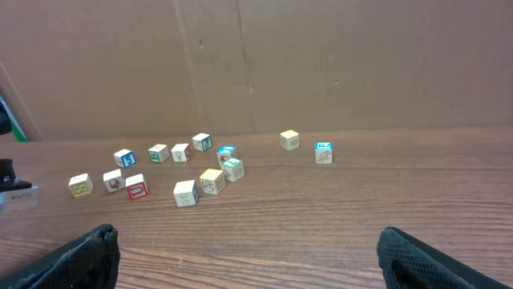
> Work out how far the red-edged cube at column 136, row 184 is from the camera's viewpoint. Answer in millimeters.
~454 millimeters
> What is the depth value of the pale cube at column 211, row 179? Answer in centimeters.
~43.4 centimeters
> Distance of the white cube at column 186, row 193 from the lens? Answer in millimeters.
~414 millimeters
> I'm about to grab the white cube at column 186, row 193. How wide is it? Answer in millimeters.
~36 millimeters
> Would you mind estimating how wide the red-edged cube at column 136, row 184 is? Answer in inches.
~1.3 inches
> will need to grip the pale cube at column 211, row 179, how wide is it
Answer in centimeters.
~4.1 centimeters
